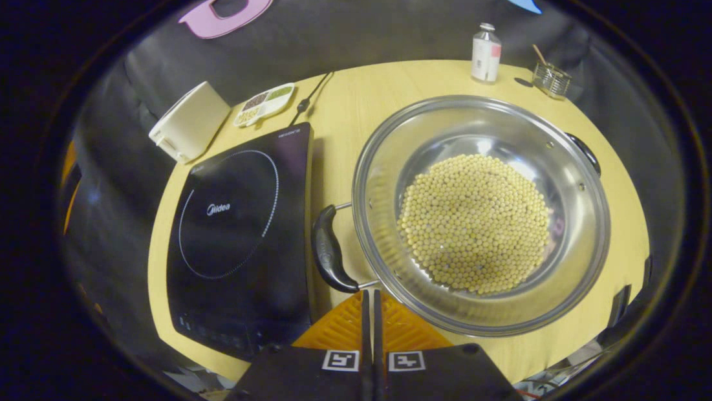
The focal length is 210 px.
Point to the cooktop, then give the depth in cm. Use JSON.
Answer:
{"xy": [239, 230], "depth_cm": 21.0}

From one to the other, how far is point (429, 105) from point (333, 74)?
408mm

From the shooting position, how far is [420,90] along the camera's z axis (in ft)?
1.15

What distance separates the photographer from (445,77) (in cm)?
36.5

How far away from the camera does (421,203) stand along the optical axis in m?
0.23

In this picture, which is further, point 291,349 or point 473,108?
point 473,108

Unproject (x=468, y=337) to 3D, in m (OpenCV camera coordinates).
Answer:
(0.112, 0.159, 0.143)

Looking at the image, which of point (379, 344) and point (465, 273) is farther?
point (465, 273)

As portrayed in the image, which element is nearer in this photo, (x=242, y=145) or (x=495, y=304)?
(x=495, y=304)

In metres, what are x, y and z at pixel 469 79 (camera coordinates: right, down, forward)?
(0.251, -0.323, 0.349)

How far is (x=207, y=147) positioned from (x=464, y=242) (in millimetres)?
602

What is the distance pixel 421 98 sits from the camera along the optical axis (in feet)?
1.11

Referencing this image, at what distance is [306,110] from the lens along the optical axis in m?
0.40

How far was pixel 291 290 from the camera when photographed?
16.9 cm

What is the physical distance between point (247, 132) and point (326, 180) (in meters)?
0.28

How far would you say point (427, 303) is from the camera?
134 millimetres

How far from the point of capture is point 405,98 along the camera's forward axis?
0.34 meters

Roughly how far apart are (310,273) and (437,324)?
12.5cm

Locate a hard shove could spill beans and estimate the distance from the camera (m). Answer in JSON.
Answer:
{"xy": [474, 222], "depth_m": 0.200}
